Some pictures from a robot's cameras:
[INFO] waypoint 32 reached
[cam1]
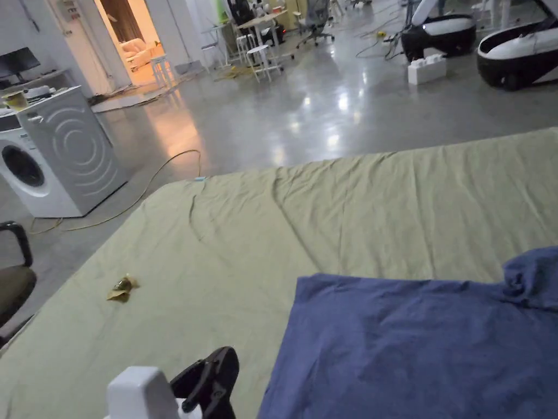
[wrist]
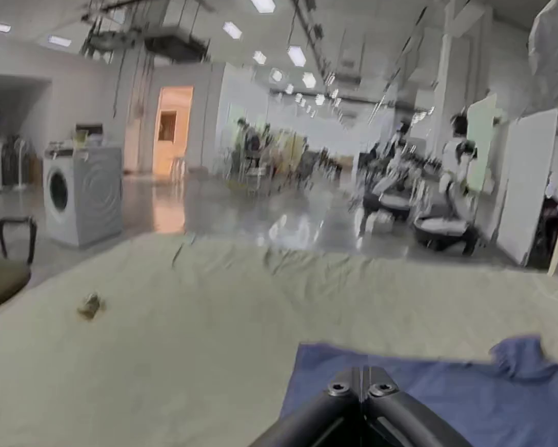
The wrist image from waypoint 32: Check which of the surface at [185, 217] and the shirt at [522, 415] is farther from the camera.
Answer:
It's the surface at [185, 217].
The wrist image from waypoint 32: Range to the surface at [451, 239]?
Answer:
The camera is 2.64 meters from the surface at [451, 239].
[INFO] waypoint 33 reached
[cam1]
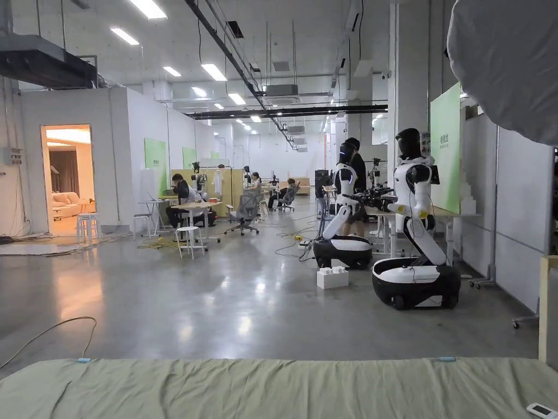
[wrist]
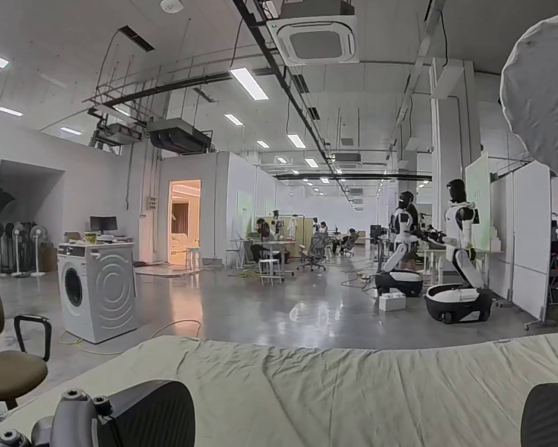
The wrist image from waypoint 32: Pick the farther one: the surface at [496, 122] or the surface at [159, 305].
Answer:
The surface at [496, 122], I'd say.
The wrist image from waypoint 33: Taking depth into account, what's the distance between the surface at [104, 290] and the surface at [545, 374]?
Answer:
Somewhere around 2.98 meters.
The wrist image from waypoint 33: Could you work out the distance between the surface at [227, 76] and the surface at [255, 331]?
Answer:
I get 4.26 meters.
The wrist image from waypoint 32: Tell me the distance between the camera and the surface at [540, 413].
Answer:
0.30 meters from the camera.
